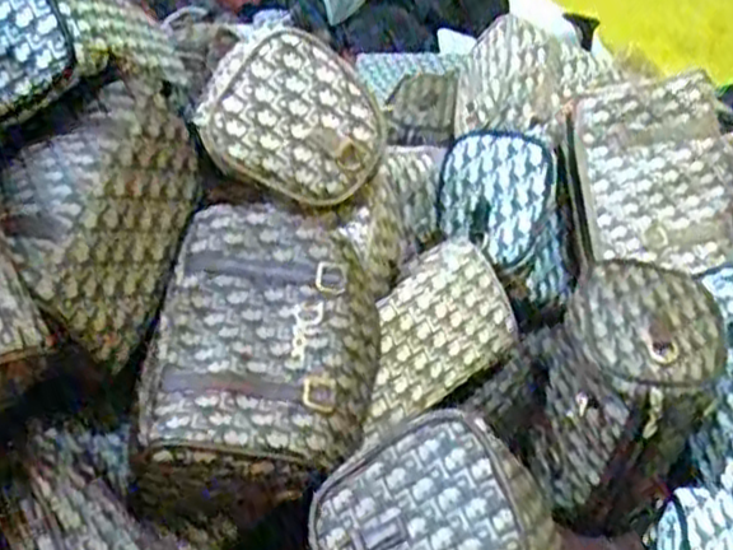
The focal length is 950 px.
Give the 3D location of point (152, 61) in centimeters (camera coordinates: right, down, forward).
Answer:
(-18.5, -18.4, 82.0)

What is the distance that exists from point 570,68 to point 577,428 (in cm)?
41.1

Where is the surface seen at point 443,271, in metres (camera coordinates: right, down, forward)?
(0.069, -0.003, 0.848)

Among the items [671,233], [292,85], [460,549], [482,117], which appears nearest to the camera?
[460,549]

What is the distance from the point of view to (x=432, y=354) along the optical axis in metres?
0.812

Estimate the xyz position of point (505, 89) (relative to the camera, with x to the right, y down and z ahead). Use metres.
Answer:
(0.153, -0.203, 1.039)

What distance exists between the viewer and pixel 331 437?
66.0 cm

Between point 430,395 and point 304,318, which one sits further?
point 430,395

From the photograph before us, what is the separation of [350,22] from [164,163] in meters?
1.838

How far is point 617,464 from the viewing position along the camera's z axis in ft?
2.662

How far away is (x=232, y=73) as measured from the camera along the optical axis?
774 mm

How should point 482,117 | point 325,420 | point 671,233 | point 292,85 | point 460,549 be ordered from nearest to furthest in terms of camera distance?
point 460,549 < point 325,420 < point 292,85 < point 671,233 < point 482,117

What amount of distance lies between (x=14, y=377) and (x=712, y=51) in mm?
2102

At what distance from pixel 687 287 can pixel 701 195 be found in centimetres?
15.0

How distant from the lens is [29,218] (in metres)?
0.689

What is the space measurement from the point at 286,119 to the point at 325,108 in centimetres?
3.2

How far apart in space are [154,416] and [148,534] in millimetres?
89

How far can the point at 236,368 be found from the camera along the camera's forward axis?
673 millimetres

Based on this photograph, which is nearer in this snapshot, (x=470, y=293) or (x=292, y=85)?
(x=292, y=85)

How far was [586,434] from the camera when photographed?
840mm

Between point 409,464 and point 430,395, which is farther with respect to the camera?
point 430,395

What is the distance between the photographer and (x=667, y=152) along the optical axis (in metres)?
0.940

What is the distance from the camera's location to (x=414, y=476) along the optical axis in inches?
23.82
